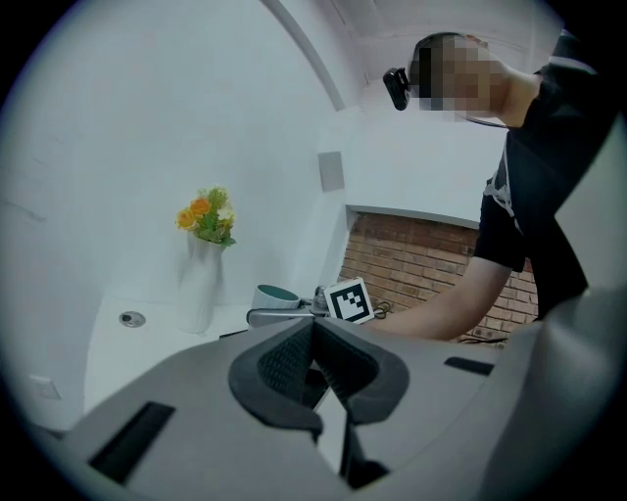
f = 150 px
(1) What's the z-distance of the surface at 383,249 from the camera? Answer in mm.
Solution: About 799 millimetres.
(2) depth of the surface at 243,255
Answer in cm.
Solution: About 53.2 centimetres.
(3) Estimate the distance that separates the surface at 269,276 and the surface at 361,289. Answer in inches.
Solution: About 20.5 inches.
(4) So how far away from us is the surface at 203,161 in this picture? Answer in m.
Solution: About 0.337 metres.
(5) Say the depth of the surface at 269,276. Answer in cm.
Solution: About 65.5 centimetres.
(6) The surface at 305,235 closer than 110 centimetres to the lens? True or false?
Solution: True.
